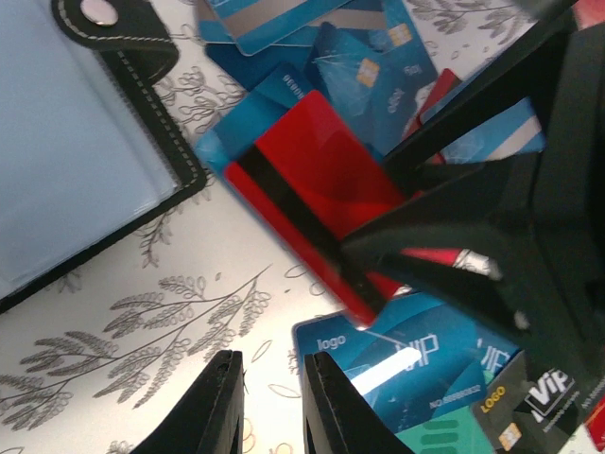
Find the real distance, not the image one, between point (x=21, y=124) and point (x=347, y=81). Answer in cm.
12.4 cm
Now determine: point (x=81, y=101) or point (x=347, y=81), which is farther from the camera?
point (x=347, y=81)
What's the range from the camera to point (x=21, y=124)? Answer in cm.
12.1 cm
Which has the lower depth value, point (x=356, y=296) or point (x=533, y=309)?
point (x=533, y=309)
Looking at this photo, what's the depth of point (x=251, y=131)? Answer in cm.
15.6 cm
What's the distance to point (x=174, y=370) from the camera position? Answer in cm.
14.3 cm
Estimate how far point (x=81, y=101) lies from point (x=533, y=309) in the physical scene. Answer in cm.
14.5 cm
